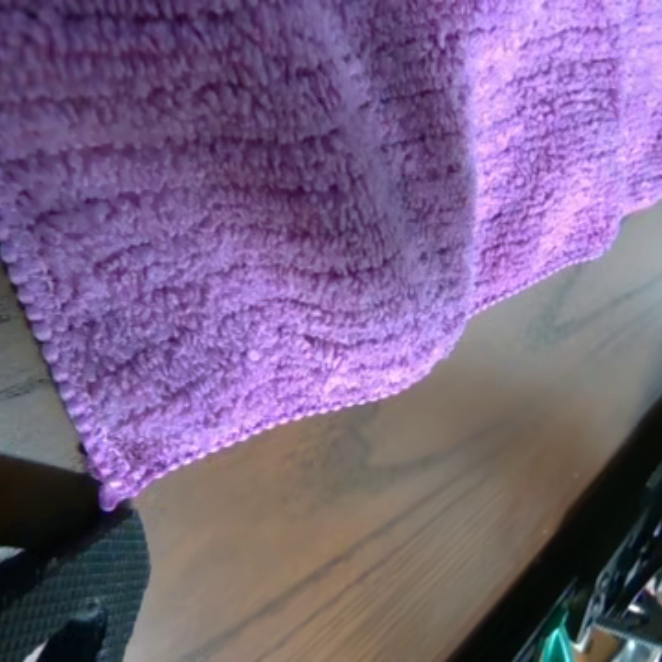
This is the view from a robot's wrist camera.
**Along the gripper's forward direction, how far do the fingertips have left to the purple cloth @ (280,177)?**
Around 1.2cm

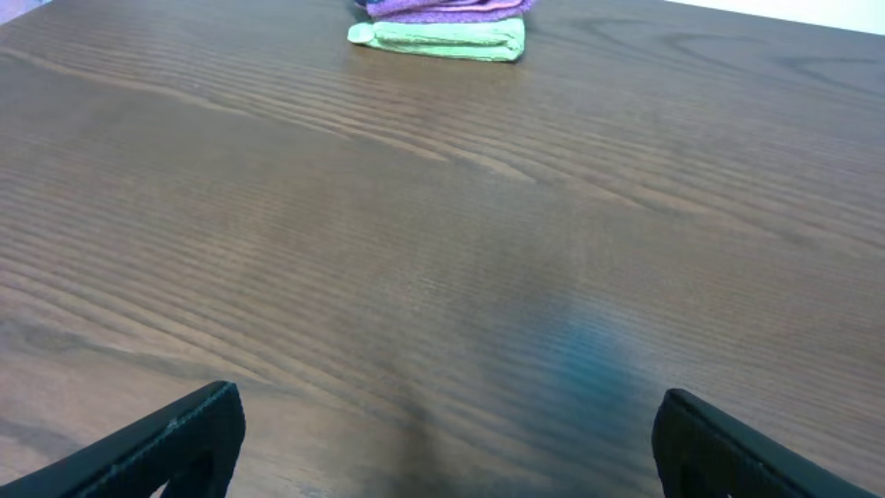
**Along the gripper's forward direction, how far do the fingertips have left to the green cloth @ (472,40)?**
Around 36.2cm

